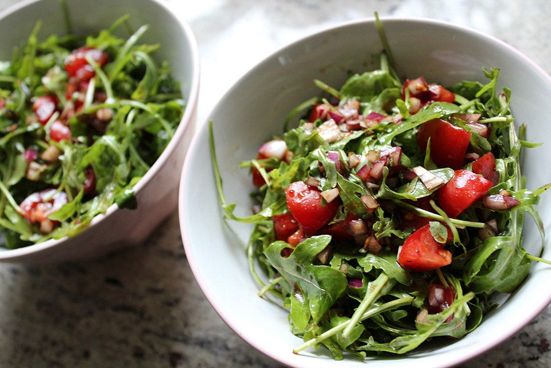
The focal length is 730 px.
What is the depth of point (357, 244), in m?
0.320
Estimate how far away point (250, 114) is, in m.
0.371
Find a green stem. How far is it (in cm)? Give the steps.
Position in the image: (363, 317)
Edges: (293, 351), (412, 296)
Size in pixels = √((412 − 293)² + (351 − 296)²) = 131 px
True size ≈ 5.4 cm
Distance from the camera = focal length × true size / size in pixels = 730 × 5.4 / 131 = 30.1 cm
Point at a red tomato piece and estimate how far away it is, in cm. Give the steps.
Position in the image: (462, 192)
Edges: (440, 206), (484, 178)
Size in pixels = √((484 − 440)² + (206 − 178)²) = 52 px
True size ≈ 2.1 cm
Distance from the camera = focal length × true size / size in pixels = 730 × 2.1 / 52 = 29.5 cm
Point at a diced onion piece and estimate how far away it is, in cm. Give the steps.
Position in the image: (500, 202)
Edges: (482, 201), (520, 202)
Size in pixels = √((520 − 482)² + (202 − 201)²) = 38 px
True size ≈ 1.5 cm
Distance from the camera = focal length × true size / size in pixels = 730 × 1.5 / 38 = 28.8 cm
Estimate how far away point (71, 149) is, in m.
0.391
